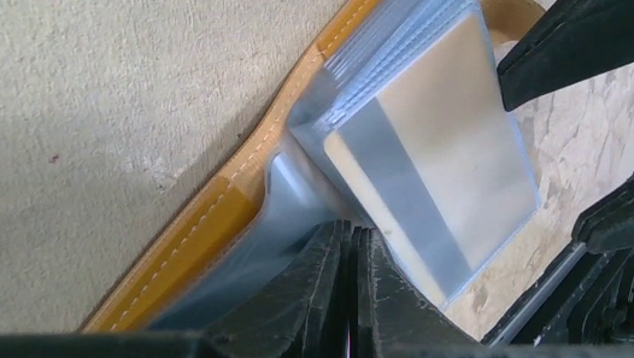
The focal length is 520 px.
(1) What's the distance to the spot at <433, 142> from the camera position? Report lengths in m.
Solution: Depth: 0.144 m.
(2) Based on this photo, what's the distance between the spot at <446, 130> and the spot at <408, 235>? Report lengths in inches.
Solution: Close to 1.3 in.
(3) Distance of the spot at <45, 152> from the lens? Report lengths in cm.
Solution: It's 10.0 cm away.
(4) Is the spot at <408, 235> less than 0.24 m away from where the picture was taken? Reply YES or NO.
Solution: YES.
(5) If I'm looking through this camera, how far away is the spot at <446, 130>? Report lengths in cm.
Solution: I'd say 14.5 cm.
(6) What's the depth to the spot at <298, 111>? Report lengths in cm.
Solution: 13.1 cm, roughly.
